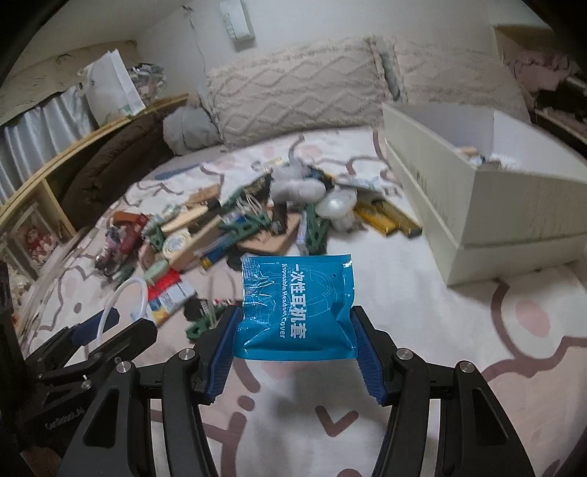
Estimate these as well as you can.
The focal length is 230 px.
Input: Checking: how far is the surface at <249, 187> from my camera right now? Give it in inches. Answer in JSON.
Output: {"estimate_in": 14.3}
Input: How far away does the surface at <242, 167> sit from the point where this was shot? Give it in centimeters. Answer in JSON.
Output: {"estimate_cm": 48.3}
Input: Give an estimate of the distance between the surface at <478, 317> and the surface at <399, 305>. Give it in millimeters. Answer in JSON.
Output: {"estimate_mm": 75}
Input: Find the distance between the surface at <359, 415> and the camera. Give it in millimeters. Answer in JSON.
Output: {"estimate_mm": 116}
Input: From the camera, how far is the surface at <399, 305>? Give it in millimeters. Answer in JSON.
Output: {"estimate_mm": 173}
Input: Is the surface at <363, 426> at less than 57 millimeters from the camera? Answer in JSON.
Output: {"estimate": false}
